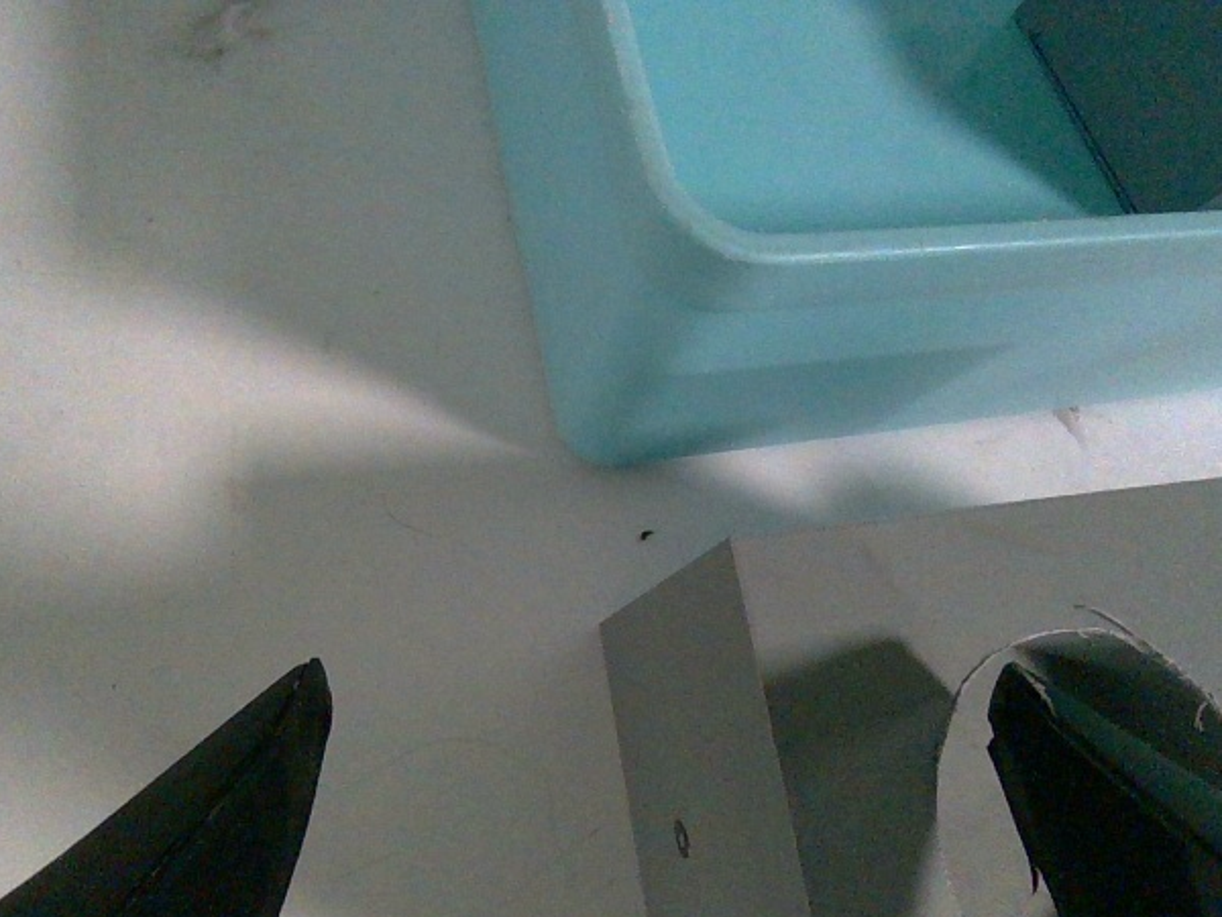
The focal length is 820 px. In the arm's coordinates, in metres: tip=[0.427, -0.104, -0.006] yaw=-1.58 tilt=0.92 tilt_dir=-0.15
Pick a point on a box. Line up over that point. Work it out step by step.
Box: pixel (803, 677)
Where the gripper would land: (535, 734)
Gap right in the image ~ 0.020 m
Gap up in the image ~ 0.000 m
Image right, in the arm's axes = (cos(yaw), sin(yaw)) = (cos(-1.58), sin(-1.58)) = (-0.009, -1.000)
Image up, in the arm's axes = (-sin(yaw), cos(yaw)) = (1.000, -0.009)
Move = gap right * image right + gap up * image up = 0.020 * (-0.009, -1.000) + 0.000 * (1.000, -0.009) = (0.000, -0.020) m
Target = tip + move = (0.427, -0.104) + (0.000, -0.020) = (0.427, -0.124) m
Distance to move = sqrt(0.000**2 + (-0.020)**2) = 0.02000 m
Lined up before moving (within 0.02 m)? 0.02000 >= 0.02, so no
